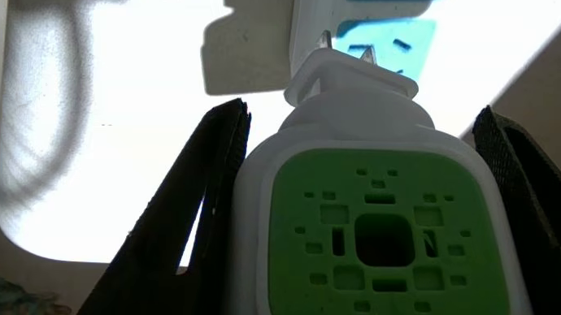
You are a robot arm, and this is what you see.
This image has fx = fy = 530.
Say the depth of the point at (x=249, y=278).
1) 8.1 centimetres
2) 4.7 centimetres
1
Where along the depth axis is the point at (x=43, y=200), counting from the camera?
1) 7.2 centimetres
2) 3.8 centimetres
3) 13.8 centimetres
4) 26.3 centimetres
4
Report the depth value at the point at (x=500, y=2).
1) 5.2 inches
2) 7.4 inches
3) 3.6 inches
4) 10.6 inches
2
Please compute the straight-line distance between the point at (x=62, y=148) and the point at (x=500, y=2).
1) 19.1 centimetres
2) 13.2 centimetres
1
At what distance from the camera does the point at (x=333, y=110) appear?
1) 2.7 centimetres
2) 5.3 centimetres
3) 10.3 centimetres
3
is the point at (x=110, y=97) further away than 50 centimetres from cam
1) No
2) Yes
1
